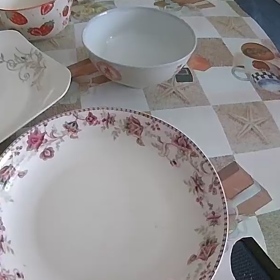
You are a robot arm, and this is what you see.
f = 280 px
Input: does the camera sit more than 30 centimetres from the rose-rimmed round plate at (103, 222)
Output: no
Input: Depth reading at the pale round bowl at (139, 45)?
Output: It's 30 centimetres away.
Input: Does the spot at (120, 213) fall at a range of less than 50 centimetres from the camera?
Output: yes
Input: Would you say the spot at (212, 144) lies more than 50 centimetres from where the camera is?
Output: no
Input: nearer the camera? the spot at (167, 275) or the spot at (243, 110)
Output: Pretty sure it's the spot at (167, 275).
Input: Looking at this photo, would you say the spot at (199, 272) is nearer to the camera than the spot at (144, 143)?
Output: yes
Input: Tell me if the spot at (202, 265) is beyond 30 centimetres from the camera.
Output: no
